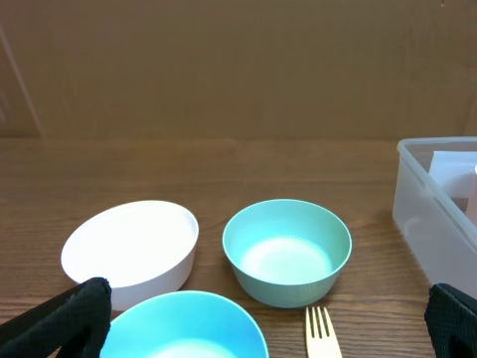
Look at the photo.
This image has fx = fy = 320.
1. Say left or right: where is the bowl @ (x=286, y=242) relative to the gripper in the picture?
Right.
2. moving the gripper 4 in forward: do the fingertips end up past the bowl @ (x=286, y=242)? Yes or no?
No.
